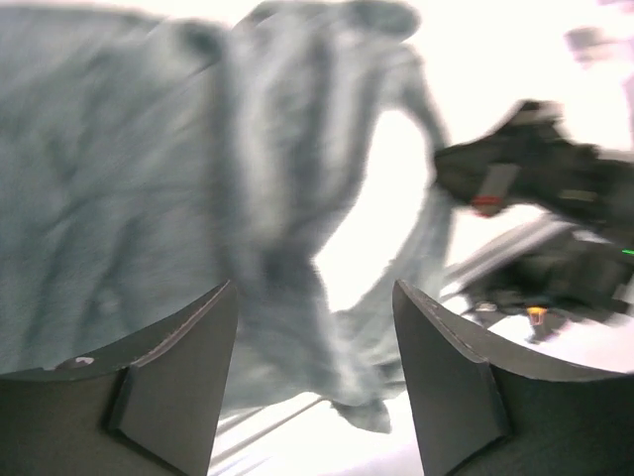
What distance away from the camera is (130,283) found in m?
0.245

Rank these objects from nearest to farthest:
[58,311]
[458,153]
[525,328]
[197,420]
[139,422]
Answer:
[139,422], [197,420], [58,311], [458,153], [525,328]

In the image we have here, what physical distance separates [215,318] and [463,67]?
467mm

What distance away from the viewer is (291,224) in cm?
26.6

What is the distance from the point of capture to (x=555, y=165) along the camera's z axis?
29.0 centimetres

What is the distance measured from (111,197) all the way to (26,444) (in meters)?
0.220

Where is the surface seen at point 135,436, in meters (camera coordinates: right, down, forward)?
(-0.032, 0.034, 0.068)

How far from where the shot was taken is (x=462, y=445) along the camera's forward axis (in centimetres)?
7.9

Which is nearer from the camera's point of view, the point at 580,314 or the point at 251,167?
the point at 251,167

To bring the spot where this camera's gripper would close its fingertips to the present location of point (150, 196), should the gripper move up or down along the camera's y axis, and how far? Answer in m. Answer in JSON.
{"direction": "up", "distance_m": 0.046}

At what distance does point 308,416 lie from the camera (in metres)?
0.472

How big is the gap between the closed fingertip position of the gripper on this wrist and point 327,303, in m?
0.133

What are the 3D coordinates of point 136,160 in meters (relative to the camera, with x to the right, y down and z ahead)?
(-0.114, -0.052, 0.243)

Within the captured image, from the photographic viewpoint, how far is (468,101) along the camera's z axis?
18.50 inches

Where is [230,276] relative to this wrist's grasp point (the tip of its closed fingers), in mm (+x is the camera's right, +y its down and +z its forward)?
(-56, 5, 109)

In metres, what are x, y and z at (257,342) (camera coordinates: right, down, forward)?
(-0.042, 0.072, 0.276)

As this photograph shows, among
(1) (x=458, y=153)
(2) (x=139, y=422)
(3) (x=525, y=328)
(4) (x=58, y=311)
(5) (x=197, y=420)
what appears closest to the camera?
(2) (x=139, y=422)

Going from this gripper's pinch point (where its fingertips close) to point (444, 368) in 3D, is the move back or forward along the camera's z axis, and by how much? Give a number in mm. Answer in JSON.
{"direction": "back", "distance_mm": 59}

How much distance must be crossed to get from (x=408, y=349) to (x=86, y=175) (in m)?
0.224

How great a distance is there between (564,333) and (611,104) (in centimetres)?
34.0

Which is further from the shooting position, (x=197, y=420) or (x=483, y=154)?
(x=483, y=154)

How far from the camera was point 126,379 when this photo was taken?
6.5 cm

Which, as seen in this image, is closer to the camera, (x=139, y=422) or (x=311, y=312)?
(x=139, y=422)

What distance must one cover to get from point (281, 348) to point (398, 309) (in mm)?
157

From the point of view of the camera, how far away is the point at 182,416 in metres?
0.091

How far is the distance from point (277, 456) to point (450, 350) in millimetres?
456

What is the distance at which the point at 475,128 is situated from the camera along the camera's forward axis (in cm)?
47.5
